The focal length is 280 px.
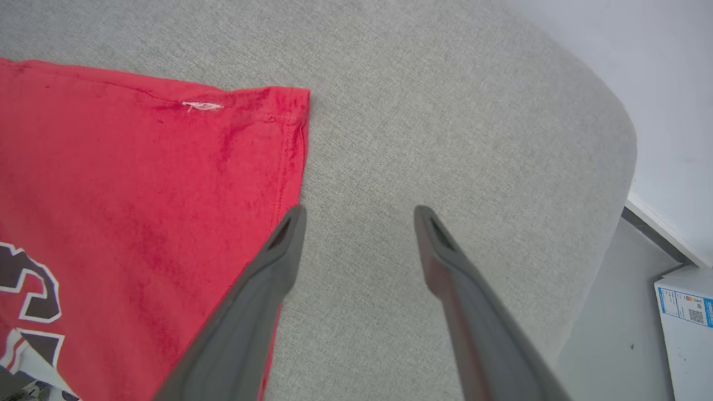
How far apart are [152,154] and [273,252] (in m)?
0.170

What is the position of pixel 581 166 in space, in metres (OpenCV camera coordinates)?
(0.223, -0.029, 0.262)

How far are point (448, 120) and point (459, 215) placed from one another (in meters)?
0.082

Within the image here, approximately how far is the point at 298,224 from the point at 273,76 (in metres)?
0.160

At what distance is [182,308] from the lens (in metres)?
0.189

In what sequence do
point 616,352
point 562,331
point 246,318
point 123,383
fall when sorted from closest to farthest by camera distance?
1. point 246,318
2. point 123,383
3. point 562,331
4. point 616,352

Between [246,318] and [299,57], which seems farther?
[299,57]

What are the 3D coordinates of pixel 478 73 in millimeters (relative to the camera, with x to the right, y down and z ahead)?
(112, -112, 246)

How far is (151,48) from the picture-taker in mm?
199

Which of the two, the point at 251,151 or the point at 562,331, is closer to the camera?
the point at 251,151

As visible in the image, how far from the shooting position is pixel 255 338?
65 millimetres

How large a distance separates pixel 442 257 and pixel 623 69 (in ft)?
1.700

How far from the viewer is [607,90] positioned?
29.4 centimetres

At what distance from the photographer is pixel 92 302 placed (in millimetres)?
182

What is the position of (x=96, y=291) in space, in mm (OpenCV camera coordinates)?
(-182, 67, 183)

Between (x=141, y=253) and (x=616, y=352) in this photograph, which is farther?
(x=616, y=352)

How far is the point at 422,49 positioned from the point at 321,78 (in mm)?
95

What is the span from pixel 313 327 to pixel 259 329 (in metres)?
0.158

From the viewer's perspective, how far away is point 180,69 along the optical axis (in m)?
0.201

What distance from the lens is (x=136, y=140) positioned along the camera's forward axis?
192mm

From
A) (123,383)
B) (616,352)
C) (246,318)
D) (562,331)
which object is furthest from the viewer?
(616,352)

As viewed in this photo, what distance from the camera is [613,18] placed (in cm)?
33.7

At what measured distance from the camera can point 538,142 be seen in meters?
0.252
